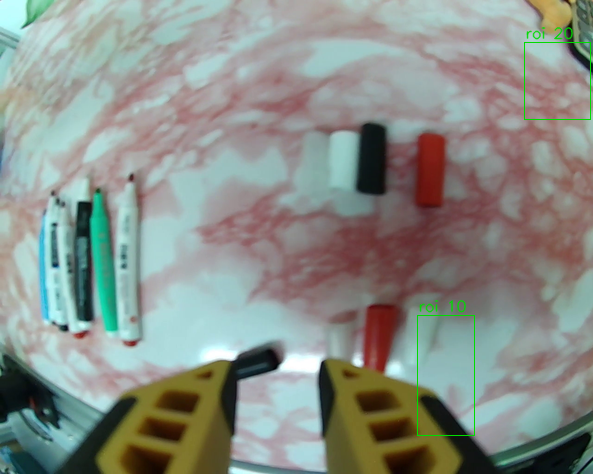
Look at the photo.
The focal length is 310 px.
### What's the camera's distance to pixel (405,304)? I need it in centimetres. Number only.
15.5

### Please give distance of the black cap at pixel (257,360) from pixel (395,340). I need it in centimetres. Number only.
8.0

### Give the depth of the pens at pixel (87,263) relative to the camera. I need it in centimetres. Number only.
22.4

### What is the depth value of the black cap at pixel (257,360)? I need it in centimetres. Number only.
16.7

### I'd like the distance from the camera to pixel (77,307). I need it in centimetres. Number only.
22.0

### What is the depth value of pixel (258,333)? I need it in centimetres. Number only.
18.0

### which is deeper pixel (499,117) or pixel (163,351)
pixel (163,351)

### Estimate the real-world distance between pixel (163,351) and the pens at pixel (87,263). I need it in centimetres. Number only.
10.1

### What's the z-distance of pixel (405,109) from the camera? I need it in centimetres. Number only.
16.0

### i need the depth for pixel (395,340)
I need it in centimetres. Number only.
15.5

